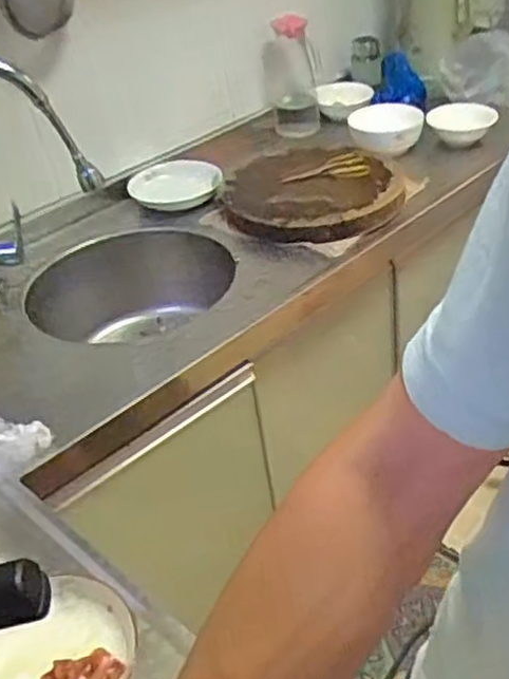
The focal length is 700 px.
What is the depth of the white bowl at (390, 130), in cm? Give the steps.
Endpoints: (347, 123), (424, 123)
Physical size ~ 16.6 cm
Apparent size = 424 - 347 = 77 px
Distance from the camera = focal length * physical size / apparent size = 700 * 16.6 / 77 = 150.9 cm
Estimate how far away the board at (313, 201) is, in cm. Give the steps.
Endpoints: (221, 195), (406, 194)
Physical size ~ 36.1 cm
Apparent size = sqrt((406 - 221)**2 + (195 - 194)**2) = 185 px
Distance from the camera = focal length * physical size / apparent size = 700 * 36.1 / 185 = 136.6 cm
